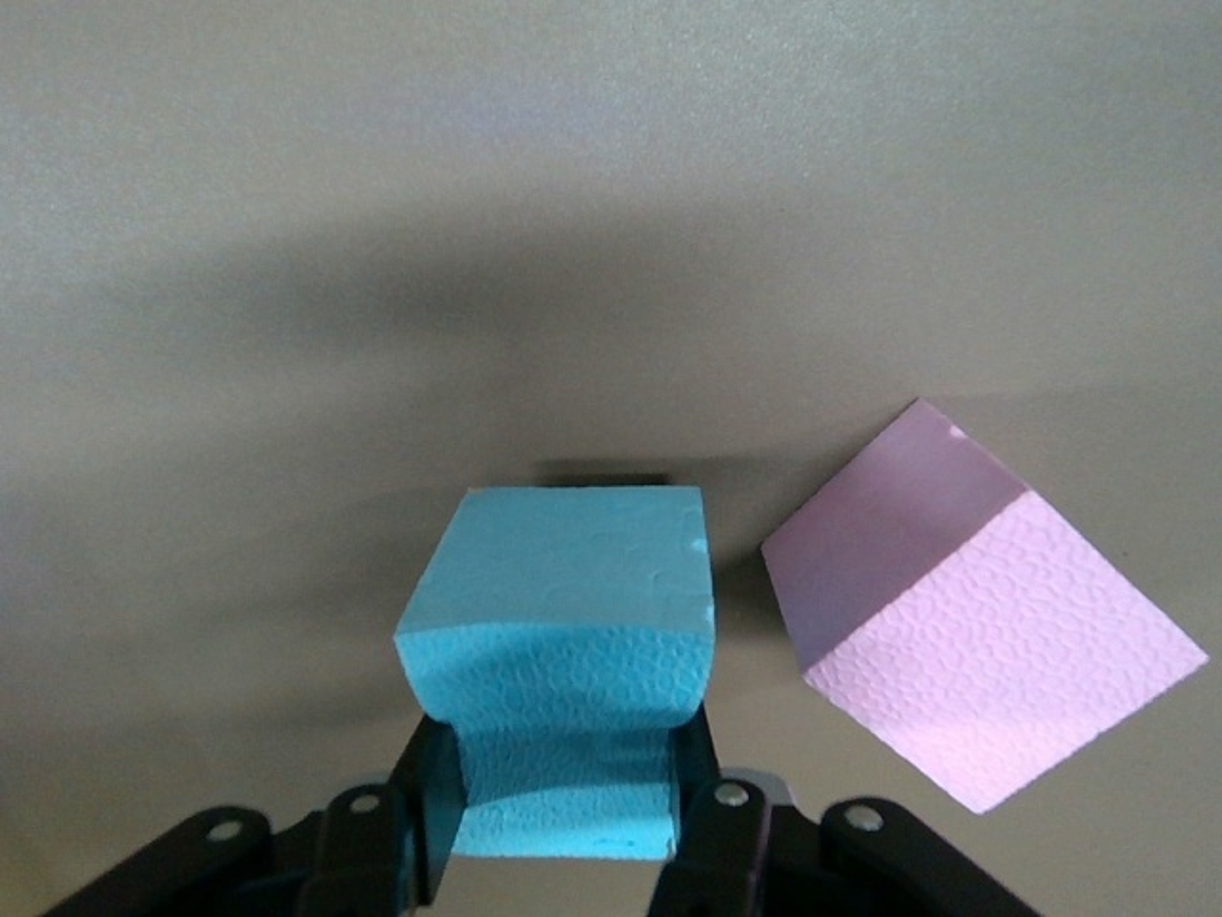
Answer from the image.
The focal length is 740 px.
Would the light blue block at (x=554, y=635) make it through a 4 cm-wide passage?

no

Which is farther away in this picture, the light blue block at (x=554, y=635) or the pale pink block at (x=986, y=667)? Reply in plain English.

Probably the pale pink block.

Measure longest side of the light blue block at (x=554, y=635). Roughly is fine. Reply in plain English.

Best guess, 8 cm.

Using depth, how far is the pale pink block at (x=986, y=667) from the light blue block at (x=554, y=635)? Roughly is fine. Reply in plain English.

Straight line: 9 cm.

